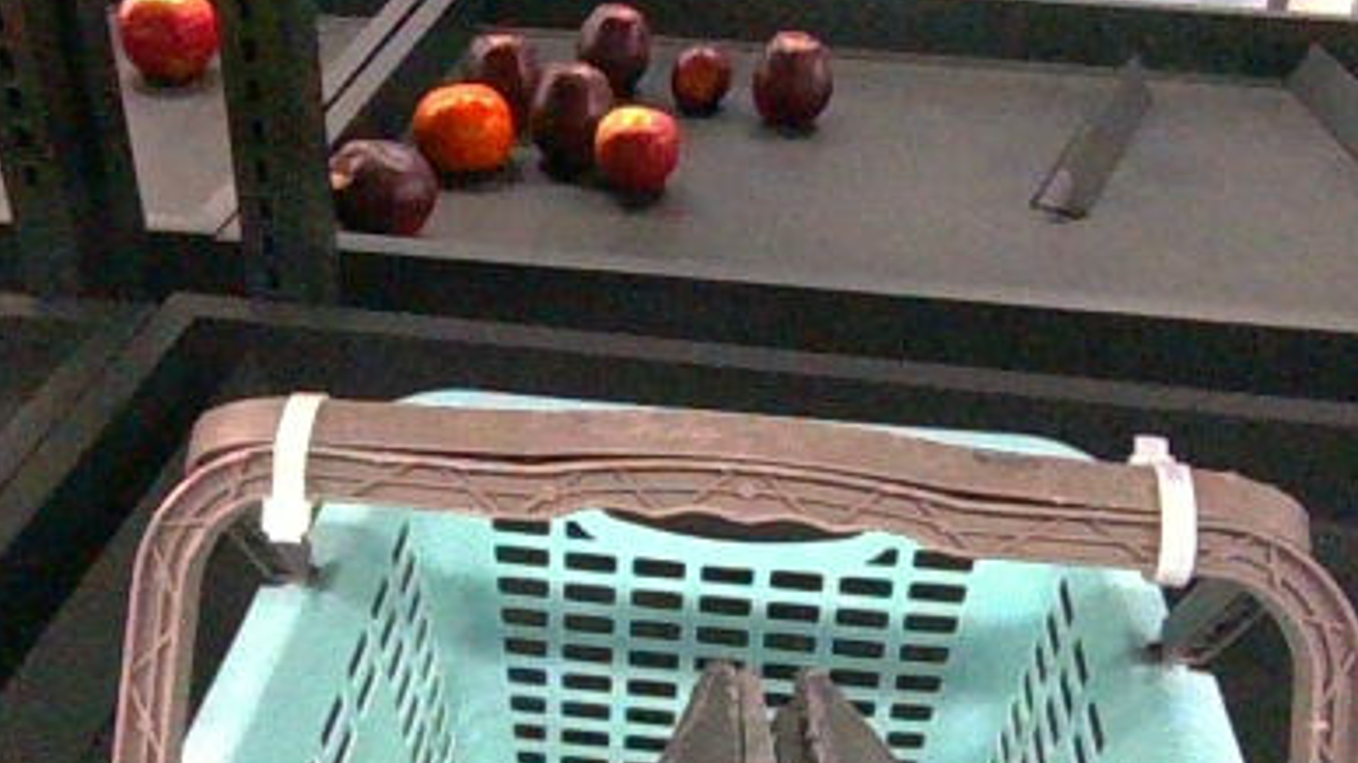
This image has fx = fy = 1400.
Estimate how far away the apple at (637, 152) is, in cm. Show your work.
True size ≈ 7.4 cm
Edges: (637, 106), (637, 194)
Size in the image = 194 - 106 = 88 px
Distance from the camera = focal length · true size / size in the image = 1400 · 7.4 / 88 = 117.7 cm
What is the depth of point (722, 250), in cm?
112.4
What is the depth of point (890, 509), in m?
0.315
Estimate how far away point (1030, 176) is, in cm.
127.0
